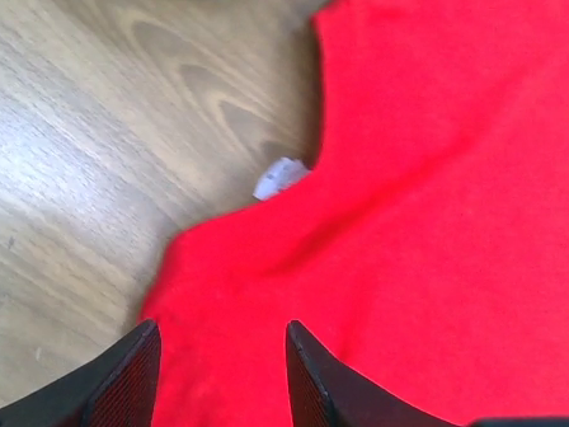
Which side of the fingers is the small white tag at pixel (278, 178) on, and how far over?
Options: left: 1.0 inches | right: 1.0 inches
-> right: 1.0 inches
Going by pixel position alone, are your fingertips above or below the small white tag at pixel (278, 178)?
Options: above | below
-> below
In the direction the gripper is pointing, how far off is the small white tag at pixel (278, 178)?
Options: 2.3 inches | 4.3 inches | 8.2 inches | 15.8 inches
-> 4.3 inches
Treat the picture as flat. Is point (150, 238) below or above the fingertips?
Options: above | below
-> above
